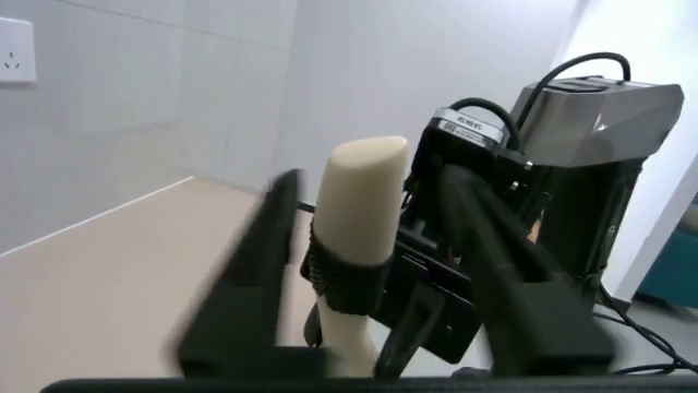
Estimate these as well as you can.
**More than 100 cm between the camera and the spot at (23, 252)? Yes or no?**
no

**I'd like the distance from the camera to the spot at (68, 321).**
roughly 48.9 cm

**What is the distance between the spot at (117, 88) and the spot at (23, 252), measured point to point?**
roughly 34.6 cm

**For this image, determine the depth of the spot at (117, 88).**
roughly 72.5 cm

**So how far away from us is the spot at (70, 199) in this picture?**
roughly 68.5 cm

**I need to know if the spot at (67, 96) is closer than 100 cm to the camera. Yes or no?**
yes

